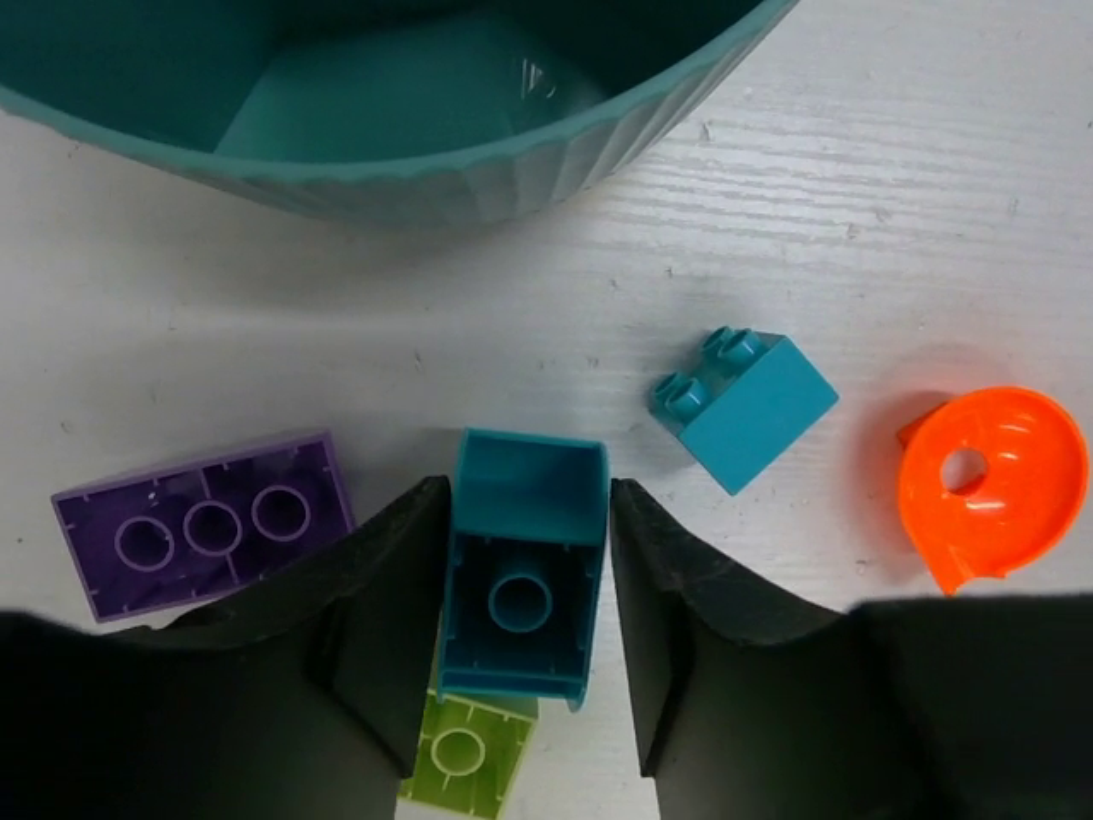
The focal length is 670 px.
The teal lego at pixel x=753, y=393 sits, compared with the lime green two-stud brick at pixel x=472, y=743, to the right in the photo.
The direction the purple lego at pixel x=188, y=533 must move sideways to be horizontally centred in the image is right.
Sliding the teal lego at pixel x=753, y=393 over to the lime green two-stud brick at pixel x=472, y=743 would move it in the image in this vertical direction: down.
